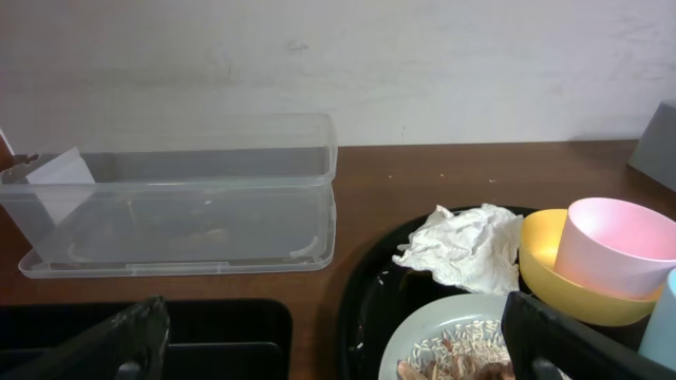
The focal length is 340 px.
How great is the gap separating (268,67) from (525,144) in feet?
1.57

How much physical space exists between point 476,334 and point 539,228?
0.14 meters

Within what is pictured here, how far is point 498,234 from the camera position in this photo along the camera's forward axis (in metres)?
0.34

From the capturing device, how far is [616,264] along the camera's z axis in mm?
239

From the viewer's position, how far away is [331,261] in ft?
1.18

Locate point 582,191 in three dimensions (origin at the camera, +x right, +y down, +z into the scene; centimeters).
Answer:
(34.6, 0.1, 48.3)

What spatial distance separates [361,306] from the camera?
30.4 centimetres

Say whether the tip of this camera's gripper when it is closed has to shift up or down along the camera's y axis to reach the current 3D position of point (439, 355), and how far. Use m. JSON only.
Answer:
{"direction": "down", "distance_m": 0.090}

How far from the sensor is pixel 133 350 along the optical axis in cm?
7.9

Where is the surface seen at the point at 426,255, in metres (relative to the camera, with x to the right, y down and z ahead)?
(0.077, 0.058, 0.303)

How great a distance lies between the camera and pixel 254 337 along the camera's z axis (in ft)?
0.90

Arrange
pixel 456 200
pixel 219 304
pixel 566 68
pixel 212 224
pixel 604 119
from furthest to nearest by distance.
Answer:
pixel 604 119 → pixel 566 68 → pixel 456 200 → pixel 212 224 → pixel 219 304

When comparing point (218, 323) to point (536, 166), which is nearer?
point (218, 323)

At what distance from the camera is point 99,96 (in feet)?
1.84

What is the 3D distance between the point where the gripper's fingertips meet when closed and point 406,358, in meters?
0.19

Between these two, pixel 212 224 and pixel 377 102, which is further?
pixel 377 102

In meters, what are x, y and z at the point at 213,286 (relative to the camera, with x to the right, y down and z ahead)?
(-0.121, 0.093, 0.331)

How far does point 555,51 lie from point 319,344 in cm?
58.6

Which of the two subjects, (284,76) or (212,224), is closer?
(212,224)

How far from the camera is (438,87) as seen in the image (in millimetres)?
580

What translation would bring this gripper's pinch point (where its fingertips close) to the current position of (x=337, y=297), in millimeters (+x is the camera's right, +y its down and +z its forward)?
(0, 65, 225)

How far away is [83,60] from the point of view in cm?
53.3

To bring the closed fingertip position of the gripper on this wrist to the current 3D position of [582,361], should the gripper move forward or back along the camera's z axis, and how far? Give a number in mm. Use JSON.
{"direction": "back", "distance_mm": 29}

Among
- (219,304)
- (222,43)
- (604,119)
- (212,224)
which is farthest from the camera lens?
(604,119)

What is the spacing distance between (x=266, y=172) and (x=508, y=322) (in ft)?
1.46

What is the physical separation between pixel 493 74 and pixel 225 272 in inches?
20.48

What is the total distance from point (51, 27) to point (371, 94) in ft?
1.63
